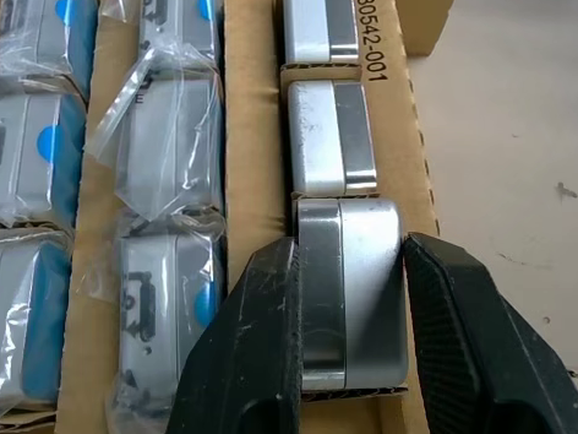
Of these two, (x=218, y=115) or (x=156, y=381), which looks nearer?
(x=156, y=381)

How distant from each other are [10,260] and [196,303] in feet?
0.161

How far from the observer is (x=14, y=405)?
0.110 metres

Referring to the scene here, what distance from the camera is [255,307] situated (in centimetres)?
7.2

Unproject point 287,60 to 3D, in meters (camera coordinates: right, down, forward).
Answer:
(0.000, -0.047, 0.146)

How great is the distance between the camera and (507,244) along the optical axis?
0.167 metres

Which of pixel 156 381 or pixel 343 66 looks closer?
pixel 156 381

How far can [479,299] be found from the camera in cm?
7.0

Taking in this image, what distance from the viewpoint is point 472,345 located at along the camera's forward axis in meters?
0.063

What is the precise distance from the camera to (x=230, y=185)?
13.5cm

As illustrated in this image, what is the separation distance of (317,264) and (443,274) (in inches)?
1.22

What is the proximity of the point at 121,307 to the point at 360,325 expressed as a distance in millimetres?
56

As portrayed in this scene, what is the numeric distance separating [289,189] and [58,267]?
64 mm

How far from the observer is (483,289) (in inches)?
2.81

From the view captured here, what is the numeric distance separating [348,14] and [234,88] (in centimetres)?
4.3

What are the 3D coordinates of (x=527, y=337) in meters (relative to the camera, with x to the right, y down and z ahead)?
(0.032, 0.016, 0.064)

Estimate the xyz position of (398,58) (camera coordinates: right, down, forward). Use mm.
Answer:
(36, -52, 156)

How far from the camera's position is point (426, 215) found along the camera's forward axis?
132mm

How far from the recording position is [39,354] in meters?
0.116

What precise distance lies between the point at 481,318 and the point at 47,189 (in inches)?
4.38

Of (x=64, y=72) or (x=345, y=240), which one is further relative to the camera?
(x=64, y=72)
